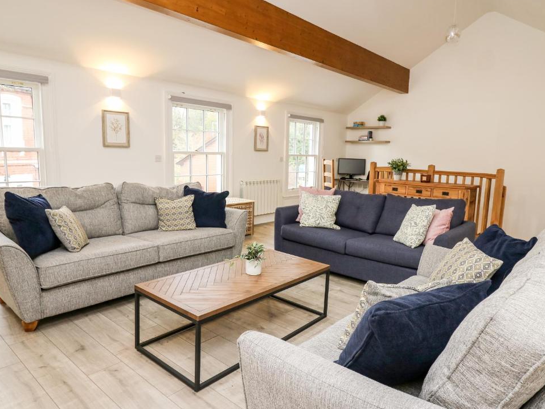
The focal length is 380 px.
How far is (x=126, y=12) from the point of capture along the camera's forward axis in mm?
3726

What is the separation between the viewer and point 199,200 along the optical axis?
3.95 meters

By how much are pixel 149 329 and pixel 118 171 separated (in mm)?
2602

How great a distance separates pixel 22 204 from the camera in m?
2.74

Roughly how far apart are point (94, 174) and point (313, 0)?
3.22 meters

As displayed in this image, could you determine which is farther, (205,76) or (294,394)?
(205,76)

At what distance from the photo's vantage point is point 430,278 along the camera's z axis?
6.78 feet

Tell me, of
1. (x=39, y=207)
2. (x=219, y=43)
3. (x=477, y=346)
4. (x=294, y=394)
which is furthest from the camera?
(x=219, y=43)

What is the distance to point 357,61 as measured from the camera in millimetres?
5484

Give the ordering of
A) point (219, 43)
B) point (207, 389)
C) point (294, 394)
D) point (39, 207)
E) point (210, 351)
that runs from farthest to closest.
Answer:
point (219, 43) → point (39, 207) → point (210, 351) → point (207, 389) → point (294, 394)

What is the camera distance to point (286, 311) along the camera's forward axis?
3.05 metres

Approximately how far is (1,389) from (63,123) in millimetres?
3005

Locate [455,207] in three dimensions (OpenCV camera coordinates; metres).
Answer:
(1.76, 0.03, 3.59)

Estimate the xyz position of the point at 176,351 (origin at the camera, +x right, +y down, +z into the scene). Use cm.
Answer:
(-62, 94, 242)

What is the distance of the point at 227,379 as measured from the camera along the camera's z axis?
2154 millimetres

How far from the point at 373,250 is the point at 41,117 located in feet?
12.3

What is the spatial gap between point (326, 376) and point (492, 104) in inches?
262

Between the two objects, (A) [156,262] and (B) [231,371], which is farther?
(A) [156,262]

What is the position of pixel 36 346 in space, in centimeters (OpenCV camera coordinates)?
(-151, 91, 242)

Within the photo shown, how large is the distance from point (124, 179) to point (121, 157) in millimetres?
274

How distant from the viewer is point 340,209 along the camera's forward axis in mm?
4254

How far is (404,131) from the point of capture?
729 cm

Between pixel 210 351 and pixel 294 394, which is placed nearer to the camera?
pixel 294 394
